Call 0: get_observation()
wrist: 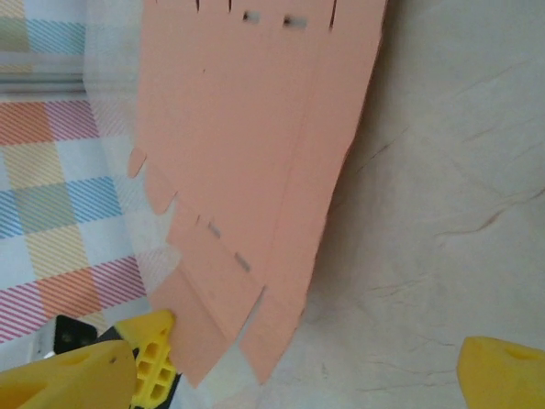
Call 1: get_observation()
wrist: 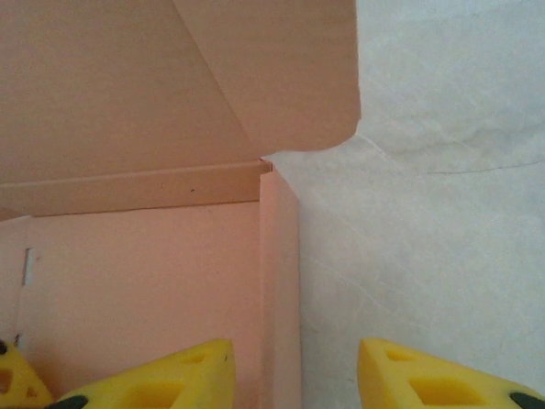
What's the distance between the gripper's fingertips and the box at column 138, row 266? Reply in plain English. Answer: 11.4 centimeters in a straight line.
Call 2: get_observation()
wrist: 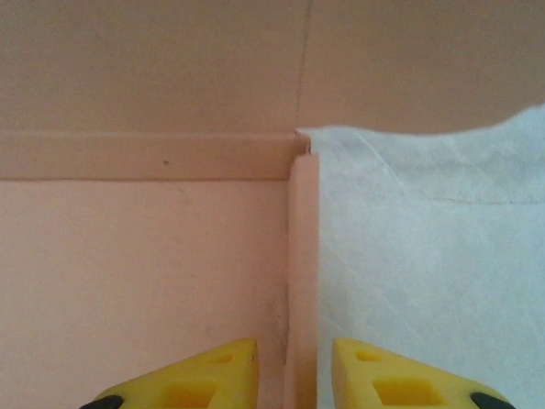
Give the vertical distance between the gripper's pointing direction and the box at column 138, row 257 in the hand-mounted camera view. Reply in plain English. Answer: That's 0.7 centimeters up, gripper frame.
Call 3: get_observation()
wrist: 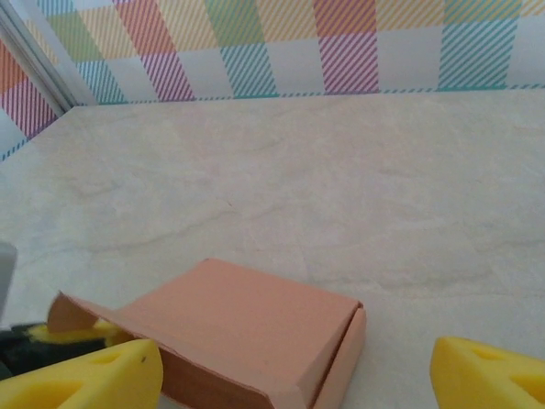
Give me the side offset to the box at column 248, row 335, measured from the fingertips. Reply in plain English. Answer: Roughly 2.8 centimeters to the left for the box at column 248, row 335.
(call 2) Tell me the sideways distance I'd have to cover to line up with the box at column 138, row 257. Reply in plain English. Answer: Approximately 5.3 centimeters to the left.
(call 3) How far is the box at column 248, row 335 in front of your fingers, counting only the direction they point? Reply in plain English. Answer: 10.4 centimeters along the approach axis.
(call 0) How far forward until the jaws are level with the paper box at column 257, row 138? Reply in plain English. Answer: 15.3 centimeters or so.
